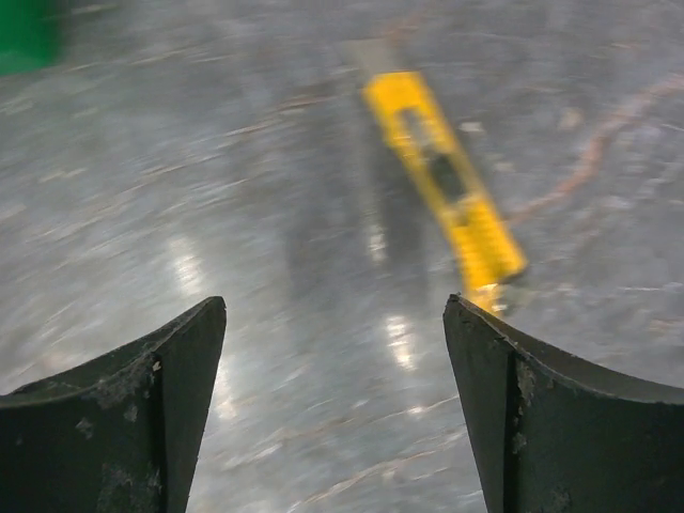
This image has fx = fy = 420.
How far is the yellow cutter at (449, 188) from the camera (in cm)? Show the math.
Real span ≈ 13.3 cm
Opposite edges: (371, 40), (501, 287)
Apparent span = √((501 − 371)² + (287 − 40)²) = 279 px
Depth = focal length × real span ÷ apparent span = 420 × 13.3 ÷ 279 = 20.0 cm
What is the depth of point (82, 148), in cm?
19.6
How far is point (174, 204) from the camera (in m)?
0.202
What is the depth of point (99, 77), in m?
0.191
